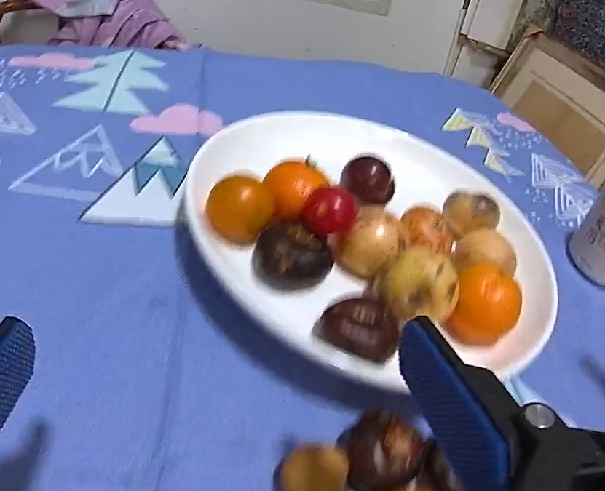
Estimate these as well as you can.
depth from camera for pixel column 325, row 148 approximately 36.0 cm
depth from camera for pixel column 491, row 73 approximately 149.4 cm
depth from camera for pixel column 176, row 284 approximately 23.9 cm
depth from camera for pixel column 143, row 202 approximately 28.0 cm
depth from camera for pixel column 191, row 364 approximately 20.6 cm
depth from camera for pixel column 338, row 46 approximately 133.9 cm
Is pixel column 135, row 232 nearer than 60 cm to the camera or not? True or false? true
